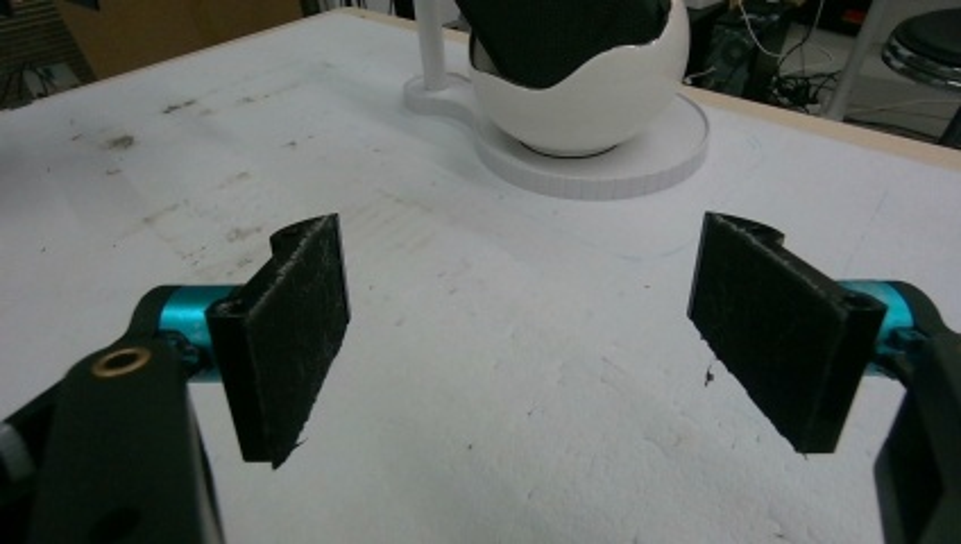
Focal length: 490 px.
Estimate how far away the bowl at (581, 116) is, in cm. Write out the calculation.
Physical size ≈ 12.0 cm
Opposite edges: (481, 107), (684, 67)
Size in pixels = √((684 - 481)² + (107 - 67)²) = 207 px
Depth = focal length × physical size / size in pixels = 490 × 12.0 / 207 = 28.4 cm
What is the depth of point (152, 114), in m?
0.458
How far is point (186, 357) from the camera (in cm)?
7.5
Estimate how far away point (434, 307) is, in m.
0.248
